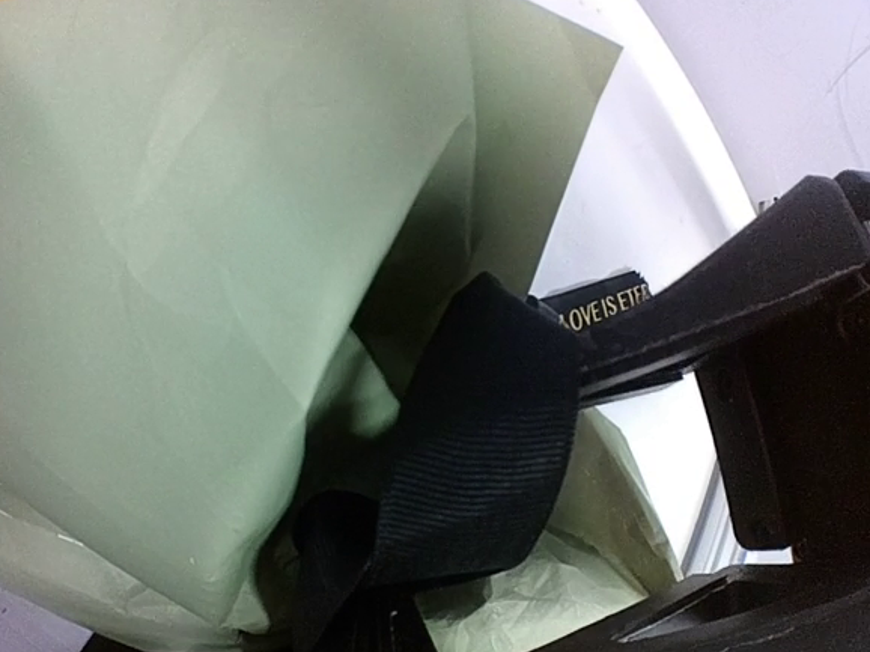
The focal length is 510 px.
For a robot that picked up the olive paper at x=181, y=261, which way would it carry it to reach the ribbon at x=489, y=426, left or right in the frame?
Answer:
Right.
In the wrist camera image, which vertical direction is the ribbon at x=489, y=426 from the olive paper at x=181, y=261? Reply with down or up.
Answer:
Down.
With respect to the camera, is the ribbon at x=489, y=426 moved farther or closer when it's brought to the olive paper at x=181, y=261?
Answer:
Closer.
